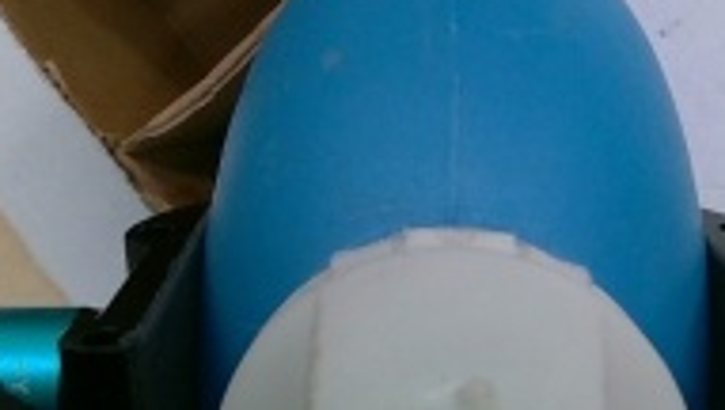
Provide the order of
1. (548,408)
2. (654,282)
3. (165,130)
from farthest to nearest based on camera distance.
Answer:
1. (165,130)
2. (654,282)
3. (548,408)

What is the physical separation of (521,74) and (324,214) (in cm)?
2.5

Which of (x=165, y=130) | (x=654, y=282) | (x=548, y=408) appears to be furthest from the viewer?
(x=165, y=130)

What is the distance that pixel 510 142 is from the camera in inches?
3.21

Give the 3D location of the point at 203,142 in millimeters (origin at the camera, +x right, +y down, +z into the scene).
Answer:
(-44, -17, 227)

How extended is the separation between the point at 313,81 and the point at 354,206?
0.057ft

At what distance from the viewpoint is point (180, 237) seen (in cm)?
10.1

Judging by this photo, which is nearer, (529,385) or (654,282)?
(529,385)

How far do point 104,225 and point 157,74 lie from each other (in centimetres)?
12.1

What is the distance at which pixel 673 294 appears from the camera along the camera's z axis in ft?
0.29

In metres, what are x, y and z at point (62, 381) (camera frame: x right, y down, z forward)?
(-0.028, 0.017, 0.077)

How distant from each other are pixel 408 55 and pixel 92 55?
0.565 ft

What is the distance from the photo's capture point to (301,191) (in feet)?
0.28

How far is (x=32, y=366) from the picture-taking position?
0.08m

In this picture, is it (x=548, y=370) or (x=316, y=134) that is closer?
(x=548, y=370)

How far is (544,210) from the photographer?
0.08 metres

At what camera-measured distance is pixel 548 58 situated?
88mm

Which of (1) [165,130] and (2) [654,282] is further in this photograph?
(1) [165,130]

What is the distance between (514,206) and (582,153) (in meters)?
0.01

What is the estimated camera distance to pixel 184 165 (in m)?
0.23

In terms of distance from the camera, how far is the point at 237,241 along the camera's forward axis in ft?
0.29

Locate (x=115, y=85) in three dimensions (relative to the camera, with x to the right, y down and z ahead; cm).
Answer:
(-7.0, -3.4, 23.5)

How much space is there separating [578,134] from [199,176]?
0.17 metres
